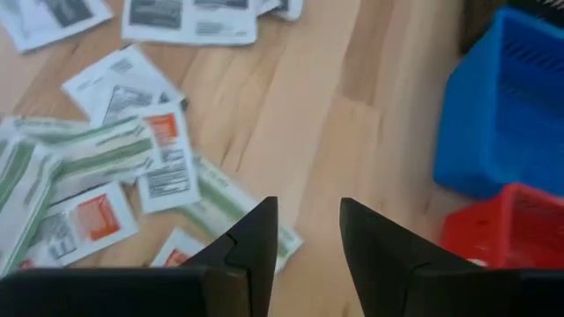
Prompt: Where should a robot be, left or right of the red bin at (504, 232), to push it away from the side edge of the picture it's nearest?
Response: right

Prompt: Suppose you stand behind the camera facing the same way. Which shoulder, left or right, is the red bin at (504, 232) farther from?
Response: left

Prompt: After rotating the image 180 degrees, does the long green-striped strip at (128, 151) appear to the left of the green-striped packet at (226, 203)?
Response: no

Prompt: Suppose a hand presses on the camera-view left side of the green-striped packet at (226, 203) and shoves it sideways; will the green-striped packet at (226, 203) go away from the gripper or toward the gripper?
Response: toward the gripper

